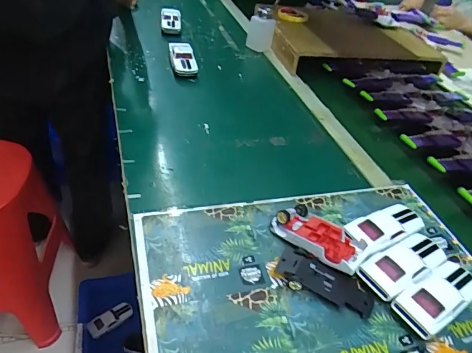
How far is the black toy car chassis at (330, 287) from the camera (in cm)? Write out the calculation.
Edges: (279, 258), (373, 306)
True size: about 13.0 cm
Size in pixels = sqrt((373 - 279)^2 + (306 - 258)^2) = 106 px
Focal length: about 380 px
Depth = focal length * true size / size in pixels = 380 * 13.0 / 106 = 46.6 cm
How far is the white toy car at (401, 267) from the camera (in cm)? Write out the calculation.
Edges: (368, 287), (438, 241)
True size: about 10.7 cm
Size in pixels = sqrt((438 - 368)^2 + (287 - 241)^2) = 84 px
Depth = focal length * true size / size in pixels = 380 * 10.7 / 84 = 48.4 cm
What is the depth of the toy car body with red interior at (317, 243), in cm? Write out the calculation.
Edges: (276, 213), (360, 262)
True size: about 13.1 cm
Size in pixels = sqrt((360 - 276)^2 + (262 - 213)^2) = 97 px
Depth = focal length * true size / size in pixels = 380 * 13.1 / 97 = 51.3 cm
